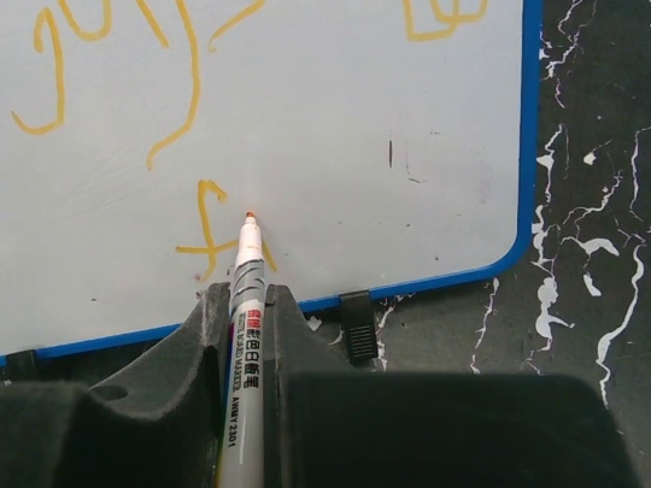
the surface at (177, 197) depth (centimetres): 19.4
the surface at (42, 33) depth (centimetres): 15.5
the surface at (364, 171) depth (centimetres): 19.9
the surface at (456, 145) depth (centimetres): 19.7
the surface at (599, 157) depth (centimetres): 27.5
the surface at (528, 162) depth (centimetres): 20.5
